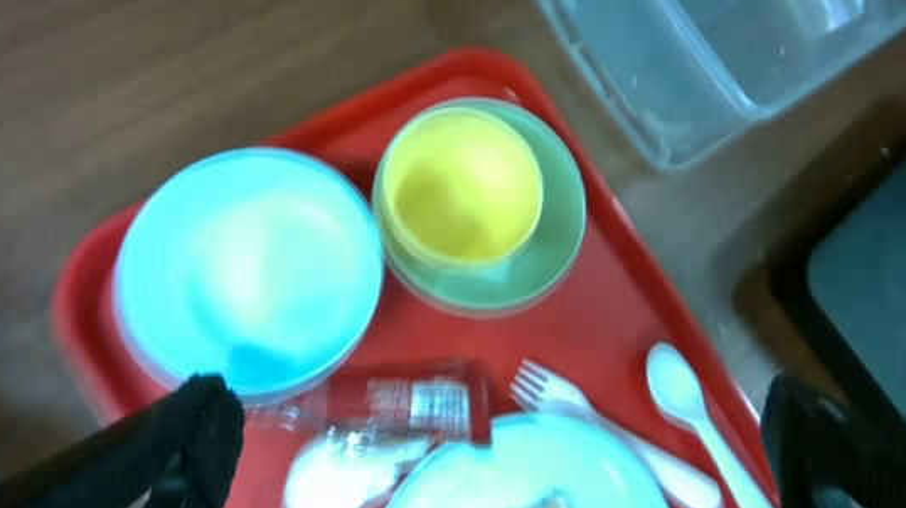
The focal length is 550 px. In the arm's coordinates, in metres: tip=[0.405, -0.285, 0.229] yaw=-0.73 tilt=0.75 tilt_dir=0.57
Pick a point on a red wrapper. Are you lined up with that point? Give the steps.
Red wrapper: at (410, 401)
Spot straight below the gripper: (405, 371)
Gap right in the picture ~ 0.001 m
Gap up in the picture ~ -0.015 m
Picture right, in the arm's axes = (cos(yaw), sin(yaw)) = (cos(-0.73), sin(-0.73)) = (0.745, -0.667)
Picture up, in the arm's axes = (-sin(yaw), cos(yaw)) = (0.667, 0.745)
Move = gap right * picture right + gap up * picture up = 0.001 * (0.745, -0.667) + (-0.015) * (0.667, 0.745) = (-0.009, -0.012) m
Goal = tip + move = (0.405, -0.285) + (-0.009, -0.012) = (0.396, -0.297) m
Distance to move = sqrt((-0.009)**2 + (-0.012)**2) = 0.015 m
Lined up (within 0.02 m)? 0.015 < 0.02, so yes
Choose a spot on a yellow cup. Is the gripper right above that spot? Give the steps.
Yellow cup: at (460, 187)
Spot straight below the gripper: (405, 371)
Gap right in the picture ~ 0.025 m
Gap up in the picture ~ 0.103 m
Picture right, in the arm's axes = (cos(yaw), sin(yaw)) = (cos(-0.73), sin(-0.73)) = (0.745, -0.667)
Picture up, in the arm's axes = (-sin(yaw), cos(yaw)) = (0.667, 0.745)
Move = gap right * picture right + gap up * picture up = 0.025 * (0.745, -0.667) + 0.103 * (0.667, 0.745) = (0.087, 0.060) m
Goal = tip + move = (0.405, -0.285) + (0.087, 0.060) = (0.492, -0.225) m
Distance to move = sqrt(0.087**2 + 0.060**2) = 0.106 m
Lined up (within 0.02 m)? 0.106 >= 0.02, so no
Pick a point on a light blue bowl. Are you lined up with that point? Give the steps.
Light blue bowl: at (250, 269)
Spot straight below the gripper: (405, 371)
Gap right in the picture ~ -0.084 m
Gap up in the picture ~ 0.050 m
Picture right, in the arm's axes = (cos(yaw), sin(yaw)) = (cos(-0.73), sin(-0.73)) = (0.745, -0.667)
Picture up, in the arm's axes = (-sin(yaw), cos(yaw)) = (0.667, 0.745)
Move = gap right * picture right + gap up * picture up = -0.084 * (0.745, -0.667) + 0.050 * (0.667, 0.745) = (-0.029, 0.093) m
Goal = tip + move = (0.405, -0.285) + (-0.029, 0.093) = (0.376, -0.192) m
Distance to move = sqrt((-0.029)**2 + 0.093**2) = 0.097 m
Lined up (within 0.02 m)? 0.097 >= 0.02, so no
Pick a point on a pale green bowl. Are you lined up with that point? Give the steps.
Pale green bowl: at (544, 269)
Spot straight below the gripper: (405, 371)
Gap right in the picture ~ 0.071 m
Gap up in the picture ~ 0.054 m
Picture right, in the arm's axes = (cos(yaw), sin(yaw)) = (cos(-0.73), sin(-0.73)) = (0.745, -0.667)
Picture up, in the arm's axes = (-sin(yaw), cos(yaw)) = (0.667, 0.745)
Move = gap right * picture right + gap up * picture up = 0.071 * (0.745, -0.667) + 0.054 * (0.667, 0.745) = (0.089, -0.007) m
Goal = tip + move = (0.405, -0.285) + (0.089, -0.007) = (0.494, -0.292) m
Distance to move = sqrt(0.089**2 + (-0.007)**2) = 0.089 m
Lined up (within 0.02 m)? 0.089 >= 0.02, so no
